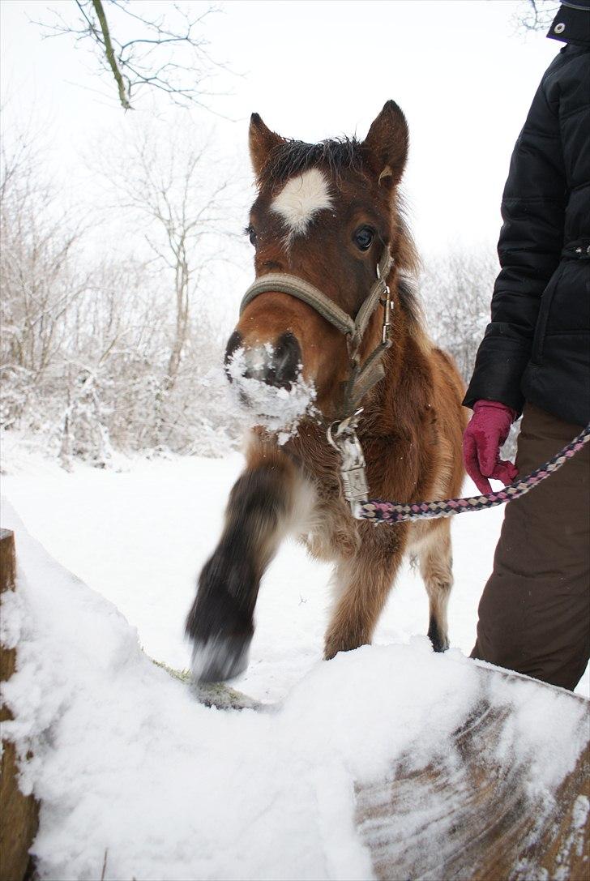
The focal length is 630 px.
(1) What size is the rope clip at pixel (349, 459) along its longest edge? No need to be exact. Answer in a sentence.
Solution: The longest visible dimension of the rope clip at pixel (349, 459) is 13 centimetres.
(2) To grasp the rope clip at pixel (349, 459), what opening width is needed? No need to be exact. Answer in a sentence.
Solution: The rope clip at pixel (349, 459) is roughly 3 centimetres across.
